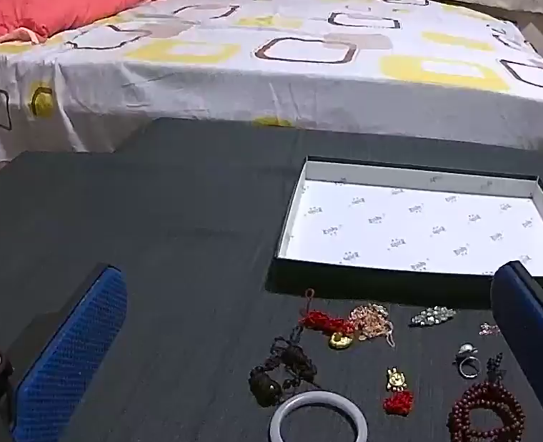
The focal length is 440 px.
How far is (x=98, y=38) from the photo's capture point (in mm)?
1033

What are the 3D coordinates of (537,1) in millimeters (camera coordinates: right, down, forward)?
(1271, -1008, 1628)

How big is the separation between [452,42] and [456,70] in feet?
1.087

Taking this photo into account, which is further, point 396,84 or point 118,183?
point 396,84

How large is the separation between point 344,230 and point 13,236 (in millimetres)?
397

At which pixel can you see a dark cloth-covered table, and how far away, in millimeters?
(167, 241), 479 millimeters

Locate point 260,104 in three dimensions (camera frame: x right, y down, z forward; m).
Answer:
(-0.022, -0.215, 0.800)

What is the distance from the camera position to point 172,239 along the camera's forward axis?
482mm

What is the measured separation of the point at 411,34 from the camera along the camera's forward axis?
3.627ft

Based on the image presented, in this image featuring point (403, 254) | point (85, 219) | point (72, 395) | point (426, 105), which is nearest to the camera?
point (72, 395)

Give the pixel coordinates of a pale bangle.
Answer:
[319,432]

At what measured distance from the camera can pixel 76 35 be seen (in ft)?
3.586

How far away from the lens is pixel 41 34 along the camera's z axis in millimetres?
1064

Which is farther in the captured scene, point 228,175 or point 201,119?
point 201,119

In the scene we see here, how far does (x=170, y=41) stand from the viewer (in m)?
1.008

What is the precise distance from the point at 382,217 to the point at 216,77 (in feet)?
1.524

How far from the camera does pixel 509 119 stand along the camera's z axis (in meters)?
0.702

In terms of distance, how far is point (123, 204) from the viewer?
53.4 cm

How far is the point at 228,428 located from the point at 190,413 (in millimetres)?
31

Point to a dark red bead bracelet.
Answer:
(486,423)

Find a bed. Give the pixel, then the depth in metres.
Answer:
(281,69), 0.799 metres

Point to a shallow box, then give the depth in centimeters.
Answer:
(292, 216), 49.5 centimeters

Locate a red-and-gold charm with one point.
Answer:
(397,391)
